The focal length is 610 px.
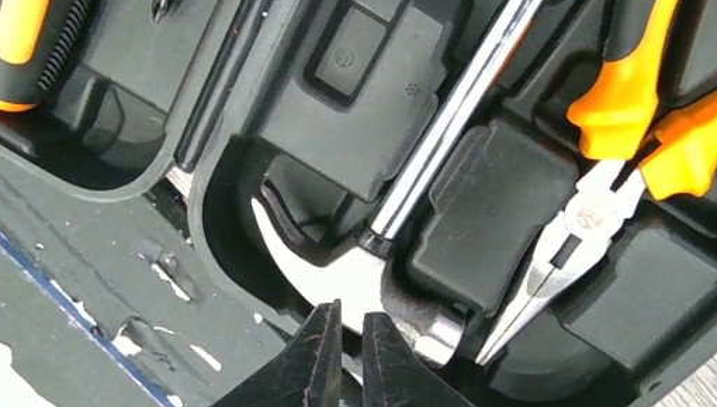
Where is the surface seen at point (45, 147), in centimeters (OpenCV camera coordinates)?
(-9.8, -1.7, 19.2)

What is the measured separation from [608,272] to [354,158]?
0.248 ft

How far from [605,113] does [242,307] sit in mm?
140

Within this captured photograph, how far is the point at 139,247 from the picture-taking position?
225mm

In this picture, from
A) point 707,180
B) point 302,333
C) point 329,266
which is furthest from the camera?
point 329,266

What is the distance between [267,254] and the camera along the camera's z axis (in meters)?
0.201

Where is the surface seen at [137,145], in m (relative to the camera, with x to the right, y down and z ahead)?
(-0.074, -0.019, 0.204)

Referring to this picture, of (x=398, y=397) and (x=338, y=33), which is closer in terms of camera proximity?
(x=398, y=397)

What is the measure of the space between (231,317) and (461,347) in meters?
0.088

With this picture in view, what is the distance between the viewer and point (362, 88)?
0.542ft

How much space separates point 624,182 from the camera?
0.524ft

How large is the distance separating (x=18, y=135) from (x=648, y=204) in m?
0.186

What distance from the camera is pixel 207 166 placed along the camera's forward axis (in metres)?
0.174

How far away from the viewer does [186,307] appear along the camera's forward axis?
22.8cm

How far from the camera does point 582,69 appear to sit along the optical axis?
170mm

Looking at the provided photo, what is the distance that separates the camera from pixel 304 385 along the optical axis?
92 mm

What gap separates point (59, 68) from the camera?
189 millimetres

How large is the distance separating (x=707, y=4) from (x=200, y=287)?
0.180 metres

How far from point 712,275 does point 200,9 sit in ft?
0.509

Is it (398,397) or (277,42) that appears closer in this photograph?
(398,397)

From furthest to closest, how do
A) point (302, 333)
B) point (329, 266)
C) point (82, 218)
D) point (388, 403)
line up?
point (82, 218)
point (329, 266)
point (302, 333)
point (388, 403)

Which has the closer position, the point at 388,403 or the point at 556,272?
the point at 388,403

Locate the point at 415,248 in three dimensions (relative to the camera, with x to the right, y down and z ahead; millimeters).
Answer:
(16, 13, 175)
